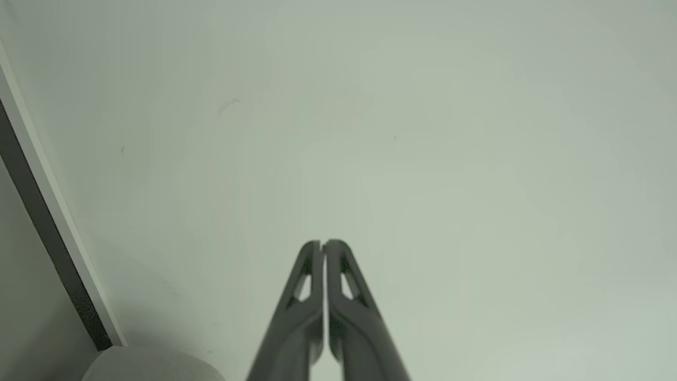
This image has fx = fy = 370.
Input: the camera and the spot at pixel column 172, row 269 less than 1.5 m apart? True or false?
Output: true
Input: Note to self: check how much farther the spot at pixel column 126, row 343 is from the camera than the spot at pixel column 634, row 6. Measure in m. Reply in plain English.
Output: 0.272 m behind.
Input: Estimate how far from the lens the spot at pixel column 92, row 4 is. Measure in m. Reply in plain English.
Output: About 0.465 m from the camera.
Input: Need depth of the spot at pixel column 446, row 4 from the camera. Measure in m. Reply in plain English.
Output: Close to 0.490 m.
